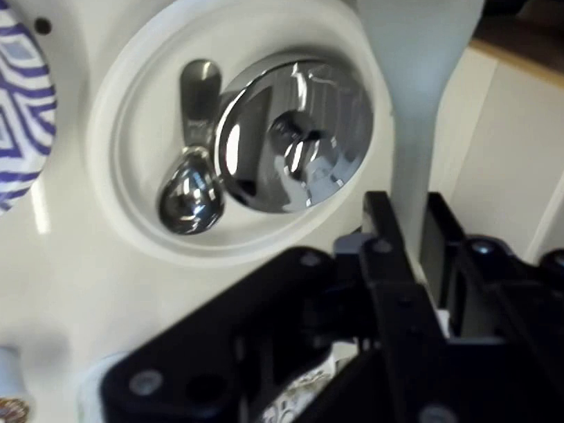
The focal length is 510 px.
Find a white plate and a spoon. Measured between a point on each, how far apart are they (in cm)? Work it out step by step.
White plate: at (255, 16), depth: about 31.4 cm
Spoon: at (190, 202), depth: about 34.3 cm
Difference across the image: about 12.5 cm
Depth difference = 34.3 - 31.4 = 2.9 cm
Total distance = sqrt(difference across the image^2 + depth difference^2) = sqrt(12.5^2 + 2.9^2) = 12.8 cm
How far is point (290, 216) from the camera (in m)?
0.411
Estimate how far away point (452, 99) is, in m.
0.479
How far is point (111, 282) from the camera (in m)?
0.369
